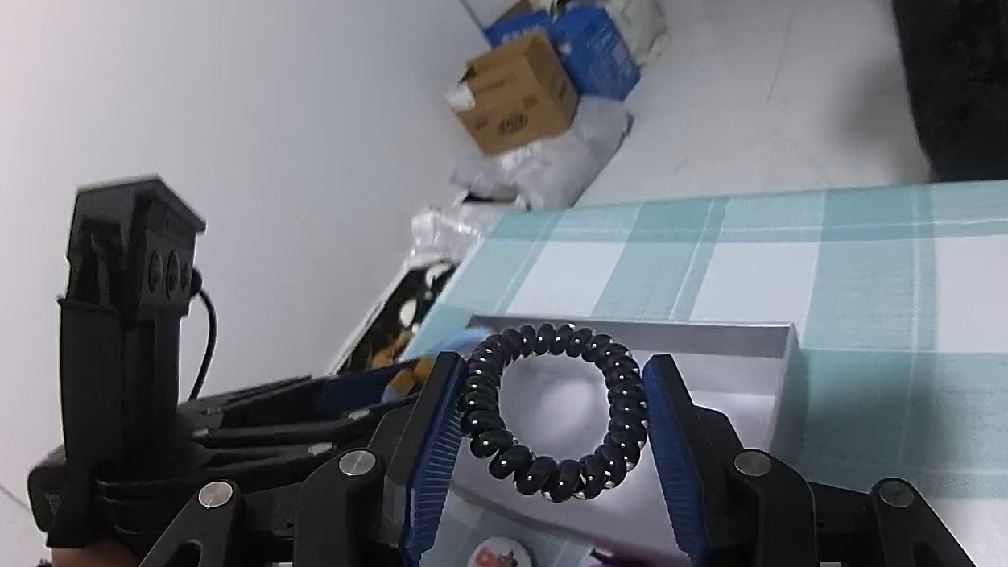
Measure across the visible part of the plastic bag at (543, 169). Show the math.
Actual size ≈ 42.0 cm
Edge pixels: (490, 198), (630, 122)
Size in pixels = sqrt((630 - 490)^2 + (198 - 122)^2) = 159 px
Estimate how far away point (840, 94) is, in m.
1.002
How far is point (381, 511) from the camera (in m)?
0.067
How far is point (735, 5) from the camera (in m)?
1.612
